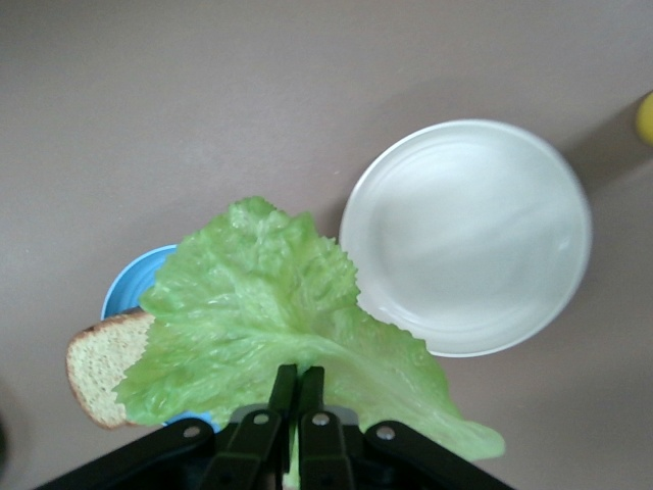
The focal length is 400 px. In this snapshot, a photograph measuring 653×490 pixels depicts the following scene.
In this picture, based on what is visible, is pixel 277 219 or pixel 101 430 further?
pixel 101 430

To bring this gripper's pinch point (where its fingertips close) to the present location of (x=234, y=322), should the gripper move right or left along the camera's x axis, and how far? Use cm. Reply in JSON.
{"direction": "left", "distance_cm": 2.9}

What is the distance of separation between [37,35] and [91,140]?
101 millimetres

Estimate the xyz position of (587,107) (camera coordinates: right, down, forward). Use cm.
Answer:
(21.0, -11.3, 31.8)

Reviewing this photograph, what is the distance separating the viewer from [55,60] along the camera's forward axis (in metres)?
0.36

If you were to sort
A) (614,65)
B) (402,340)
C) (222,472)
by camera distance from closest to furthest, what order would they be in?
(222,472)
(402,340)
(614,65)

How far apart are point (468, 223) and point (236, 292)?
9.45 inches

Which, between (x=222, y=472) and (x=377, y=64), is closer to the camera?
(x=222, y=472)

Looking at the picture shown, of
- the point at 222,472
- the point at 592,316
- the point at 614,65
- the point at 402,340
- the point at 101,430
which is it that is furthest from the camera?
the point at 101,430

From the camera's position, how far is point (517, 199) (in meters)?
0.33

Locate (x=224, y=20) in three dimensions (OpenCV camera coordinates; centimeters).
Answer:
(-8.9, -19.4, 33.6)

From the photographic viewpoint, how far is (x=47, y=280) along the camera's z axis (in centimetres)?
41.2

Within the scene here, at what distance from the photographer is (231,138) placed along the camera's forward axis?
357 mm

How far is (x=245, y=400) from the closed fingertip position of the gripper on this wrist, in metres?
0.02

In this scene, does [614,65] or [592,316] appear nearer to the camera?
[614,65]

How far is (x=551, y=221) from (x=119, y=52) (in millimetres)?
405

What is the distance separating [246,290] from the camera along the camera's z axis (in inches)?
6.52

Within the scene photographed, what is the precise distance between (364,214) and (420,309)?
102 millimetres

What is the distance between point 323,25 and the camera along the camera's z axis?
32.8cm

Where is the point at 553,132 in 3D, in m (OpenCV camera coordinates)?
(0.186, -0.095, 0.325)

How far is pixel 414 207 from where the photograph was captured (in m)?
0.34

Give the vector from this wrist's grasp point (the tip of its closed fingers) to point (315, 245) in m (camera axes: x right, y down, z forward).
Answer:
(0.005, -0.060, 0.014)

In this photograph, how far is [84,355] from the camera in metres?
0.36

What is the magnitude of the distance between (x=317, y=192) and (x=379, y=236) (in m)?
0.07

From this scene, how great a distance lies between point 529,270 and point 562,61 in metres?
0.17

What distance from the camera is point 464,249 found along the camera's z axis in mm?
347

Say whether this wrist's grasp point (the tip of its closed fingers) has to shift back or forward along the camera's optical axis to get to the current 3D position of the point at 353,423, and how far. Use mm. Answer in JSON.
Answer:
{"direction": "back", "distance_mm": 41}
